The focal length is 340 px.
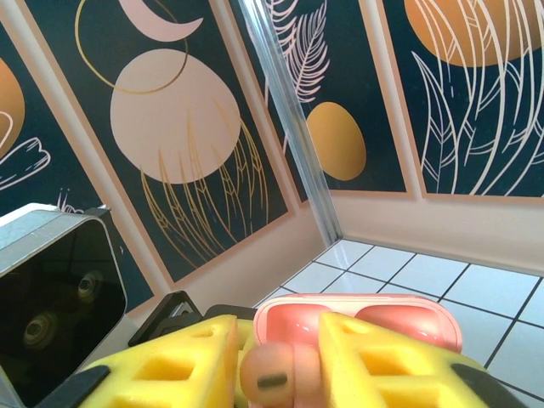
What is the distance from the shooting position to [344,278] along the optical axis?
2.172 ft

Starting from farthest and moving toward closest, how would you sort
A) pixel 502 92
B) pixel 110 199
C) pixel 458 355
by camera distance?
1. pixel 110 199
2. pixel 502 92
3. pixel 458 355

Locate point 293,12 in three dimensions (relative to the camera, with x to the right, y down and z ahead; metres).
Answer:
(0.043, -0.383, 0.654)

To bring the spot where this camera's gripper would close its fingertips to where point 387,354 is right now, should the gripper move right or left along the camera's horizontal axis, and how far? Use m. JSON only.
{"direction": "right", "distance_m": 0.022}

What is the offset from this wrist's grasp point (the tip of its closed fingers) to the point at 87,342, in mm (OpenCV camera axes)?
(-59, 7, 10)

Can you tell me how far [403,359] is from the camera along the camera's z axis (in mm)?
70

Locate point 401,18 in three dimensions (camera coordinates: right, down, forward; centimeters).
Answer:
(19.7, -28.6, 50.3)

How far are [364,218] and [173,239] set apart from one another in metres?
0.42

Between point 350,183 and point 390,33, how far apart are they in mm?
319

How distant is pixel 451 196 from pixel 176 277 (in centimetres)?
53.1

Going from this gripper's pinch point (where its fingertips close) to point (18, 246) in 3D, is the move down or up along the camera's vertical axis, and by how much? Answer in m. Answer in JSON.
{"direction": "up", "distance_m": 0.024}

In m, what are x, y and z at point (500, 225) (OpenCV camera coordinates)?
(0.367, 0.029, 0.534)

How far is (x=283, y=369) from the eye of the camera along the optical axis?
81mm

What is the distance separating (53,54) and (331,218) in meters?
0.65

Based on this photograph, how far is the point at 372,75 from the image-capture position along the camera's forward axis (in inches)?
23.09

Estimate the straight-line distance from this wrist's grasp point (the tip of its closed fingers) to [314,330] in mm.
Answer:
16

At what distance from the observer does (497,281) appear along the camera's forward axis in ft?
1.66

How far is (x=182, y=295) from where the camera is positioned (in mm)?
166

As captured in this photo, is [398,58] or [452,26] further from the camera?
[398,58]

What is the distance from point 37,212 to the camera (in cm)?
9.9

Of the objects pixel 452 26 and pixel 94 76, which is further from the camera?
pixel 94 76

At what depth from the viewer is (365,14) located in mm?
544

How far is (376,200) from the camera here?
2.359ft

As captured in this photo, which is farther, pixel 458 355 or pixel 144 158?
pixel 144 158

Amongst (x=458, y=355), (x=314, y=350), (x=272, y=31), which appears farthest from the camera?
(x=272, y=31)

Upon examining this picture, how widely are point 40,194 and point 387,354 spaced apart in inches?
23.97

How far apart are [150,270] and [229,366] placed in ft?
1.98
